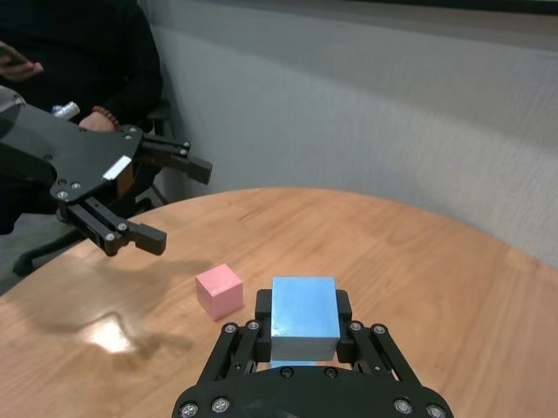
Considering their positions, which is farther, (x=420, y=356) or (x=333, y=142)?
(x=333, y=142)

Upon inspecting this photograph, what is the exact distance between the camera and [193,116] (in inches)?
46.35

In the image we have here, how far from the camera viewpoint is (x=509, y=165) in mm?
393

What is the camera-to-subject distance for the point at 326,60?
586 millimetres

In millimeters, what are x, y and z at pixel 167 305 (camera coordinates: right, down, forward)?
(-100, 85, 309)

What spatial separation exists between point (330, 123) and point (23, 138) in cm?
48.5

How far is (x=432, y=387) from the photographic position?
10.04 inches

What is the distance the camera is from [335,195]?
49.6 centimetres

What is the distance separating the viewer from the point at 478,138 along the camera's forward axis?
414 millimetres

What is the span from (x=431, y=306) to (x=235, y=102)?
0.73 meters

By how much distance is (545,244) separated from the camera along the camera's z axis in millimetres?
384

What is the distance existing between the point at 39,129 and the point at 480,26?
44.3cm

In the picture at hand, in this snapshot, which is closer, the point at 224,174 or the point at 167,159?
the point at 167,159

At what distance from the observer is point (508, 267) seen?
37.7cm

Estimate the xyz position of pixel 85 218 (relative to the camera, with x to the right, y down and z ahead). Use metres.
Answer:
(-0.120, 0.004, 0.212)

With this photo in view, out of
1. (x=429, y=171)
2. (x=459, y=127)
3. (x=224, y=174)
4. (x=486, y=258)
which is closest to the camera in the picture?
(x=486, y=258)

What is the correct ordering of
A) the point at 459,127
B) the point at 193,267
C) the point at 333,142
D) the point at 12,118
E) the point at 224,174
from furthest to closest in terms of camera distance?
the point at 224,174
the point at 333,142
the point at 459,127
the point at 193,267
the point at 12,118

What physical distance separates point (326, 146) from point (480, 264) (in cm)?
35.0

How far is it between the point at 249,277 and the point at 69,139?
0.646 feet

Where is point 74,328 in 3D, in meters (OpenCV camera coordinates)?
(-0.169, 0.098, 0.282)

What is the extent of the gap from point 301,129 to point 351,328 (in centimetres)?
59.8

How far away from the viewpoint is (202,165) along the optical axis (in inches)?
11.01

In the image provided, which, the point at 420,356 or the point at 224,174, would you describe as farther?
the point at 224,174
